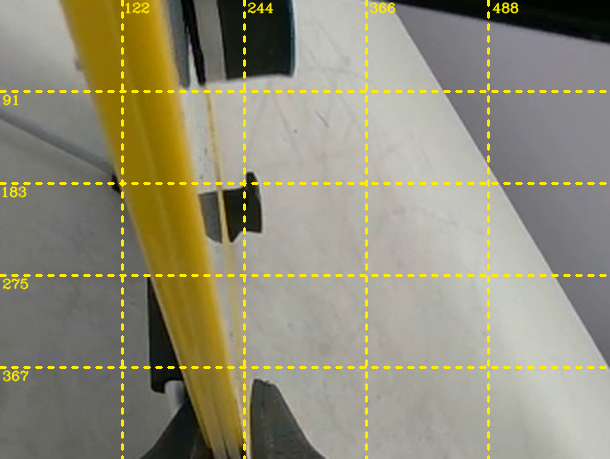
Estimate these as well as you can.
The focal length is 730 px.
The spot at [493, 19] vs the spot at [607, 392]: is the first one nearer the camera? yep
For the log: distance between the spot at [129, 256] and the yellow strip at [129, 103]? 24.8cm
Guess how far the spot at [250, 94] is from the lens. 45.4cm
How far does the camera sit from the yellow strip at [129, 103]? 6.0cm
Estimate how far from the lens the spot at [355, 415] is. 37.2cm
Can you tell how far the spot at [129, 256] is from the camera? 30.0cm
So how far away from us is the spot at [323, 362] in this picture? 37.3cm
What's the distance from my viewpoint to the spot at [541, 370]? 61.2cm
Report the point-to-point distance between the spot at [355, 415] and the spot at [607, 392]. 45.0cm
